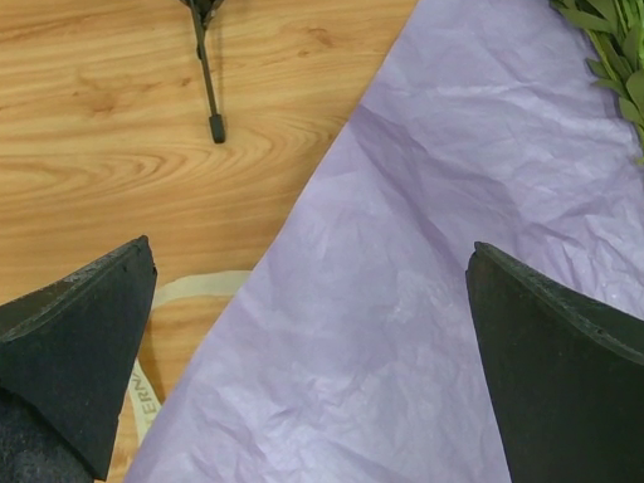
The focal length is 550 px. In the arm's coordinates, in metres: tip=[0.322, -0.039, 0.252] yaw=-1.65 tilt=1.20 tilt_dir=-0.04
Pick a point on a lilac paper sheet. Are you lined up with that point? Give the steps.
Lilac paper sheet: at (330, 393)
Where the gripper would land if lowered vertically: (342, 310)
Offset right in the image ≈ -0.007 m
Offset up in the image ≈ -0.046 m
Image right, in the arm's axes = (cos(yaw), sin(yaw)) = (cos(-1.65), sin(-1.65)) = (-0.079, -0.997)
Image up, in the arm's axes = (-sin(yaw), cos(yaw)) = (0.997, -0.079)
Move = offset right * image right + offset up * image up = -0.007 * (-0.079, -0.997) + (-0.046) * (0.997, -0.079) = (-0.045, 0.011) m
New position = tip + move = (0.322, -0.039) + (-0.045, 0.011) = (0.277, -0.028) m
Length of the move = sqrt((-0.045)^2 + 0.011^2) = 0.046 m
Lined up (within 0.02 m)? 0.046 >= 0.02, so no
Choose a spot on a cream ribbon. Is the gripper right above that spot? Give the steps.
Cream ribbon: at (218, 286)
Where the gripper would land if lowered vertically: (342, 310)
Offset right in the image ≈ -0.091 m
Offset up in the image ≈ 0.022 m
Image right, in the arm's axes = (cos(yaw), sin(yaw)) = (cos(-1.65), sin(-1.65)) = (-0.079, -0.997)
Image up, in the arm's axes = (-sin(yaw), cos(yaw)) = (0.997, -0.079)
Move = offset right * image right + offset up * image up = -0.091 * (-0.079, -0.997) + 0.022 * (0.997, -0.079) = (0.029, 0.089) m
New position = tip + move = (0.322, -0.039) + (0.029, 0.089) = (0.351, 0.050) m
Length of the move = sqrt(0.029^2 + 0.089^2) = 0.094 m
Lined up (within 0.02 m)? 0.094 >= 0.02, so no
